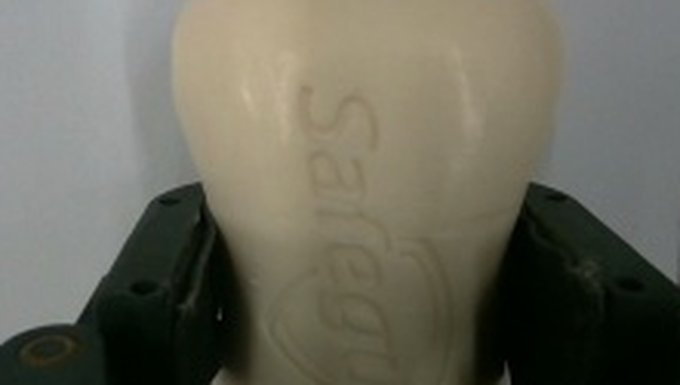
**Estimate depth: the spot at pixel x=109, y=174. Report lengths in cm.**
approx. 10.3 cm

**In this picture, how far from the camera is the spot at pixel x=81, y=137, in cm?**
approx. 11.3 cm

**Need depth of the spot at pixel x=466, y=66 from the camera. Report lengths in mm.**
approx. 77 mm

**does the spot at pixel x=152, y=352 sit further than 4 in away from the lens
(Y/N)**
N

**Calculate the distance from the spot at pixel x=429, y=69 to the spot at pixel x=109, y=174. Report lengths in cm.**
approx. 5.5 cm

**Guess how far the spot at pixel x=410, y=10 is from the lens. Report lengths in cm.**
approx. 7.7 cm

